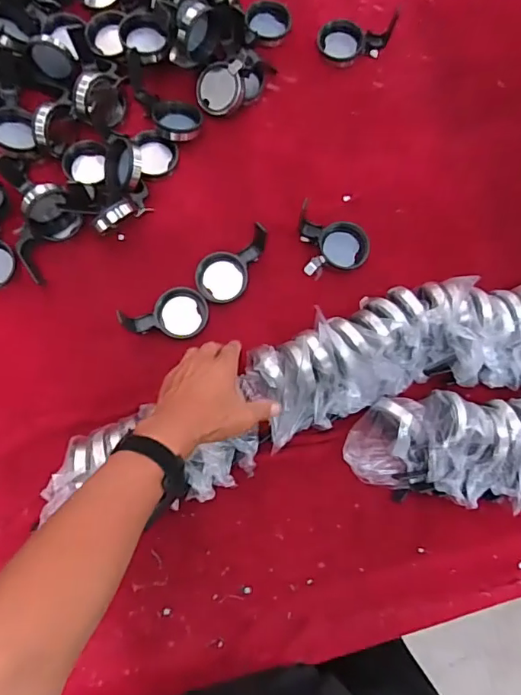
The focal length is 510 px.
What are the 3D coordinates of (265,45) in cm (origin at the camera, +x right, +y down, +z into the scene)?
(0.8, -45.0, 76.6)

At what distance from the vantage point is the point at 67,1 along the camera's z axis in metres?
0.750

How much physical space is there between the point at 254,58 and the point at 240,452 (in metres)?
0.537

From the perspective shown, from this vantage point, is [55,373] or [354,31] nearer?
[55,373]

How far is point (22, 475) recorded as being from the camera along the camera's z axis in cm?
64.9

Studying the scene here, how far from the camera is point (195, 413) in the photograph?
508mm

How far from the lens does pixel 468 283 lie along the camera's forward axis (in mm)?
614

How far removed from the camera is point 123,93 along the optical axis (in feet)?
2.362

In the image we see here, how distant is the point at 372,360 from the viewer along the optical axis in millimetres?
635

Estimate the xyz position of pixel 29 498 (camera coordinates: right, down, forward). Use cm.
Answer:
(-29.1, 19.1, 64.6)

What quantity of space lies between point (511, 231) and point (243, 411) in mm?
469

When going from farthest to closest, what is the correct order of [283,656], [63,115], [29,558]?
[63,115] > [283,656] > [29,558]

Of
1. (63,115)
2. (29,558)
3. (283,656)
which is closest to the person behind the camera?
(29,558)

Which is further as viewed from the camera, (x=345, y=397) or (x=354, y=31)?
(x=354, y=31)

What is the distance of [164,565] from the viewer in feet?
2.093

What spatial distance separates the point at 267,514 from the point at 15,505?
31.6 centimetres

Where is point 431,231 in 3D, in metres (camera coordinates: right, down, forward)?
(0.241, -0.163, 0.713)

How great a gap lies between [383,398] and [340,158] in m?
0.357

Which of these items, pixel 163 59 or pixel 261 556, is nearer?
pixel 261 556

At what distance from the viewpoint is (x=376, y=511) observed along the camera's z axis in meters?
0.658

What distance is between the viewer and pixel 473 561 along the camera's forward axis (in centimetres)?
64.1

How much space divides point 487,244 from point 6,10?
741mm

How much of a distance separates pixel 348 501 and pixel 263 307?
0.285 meters
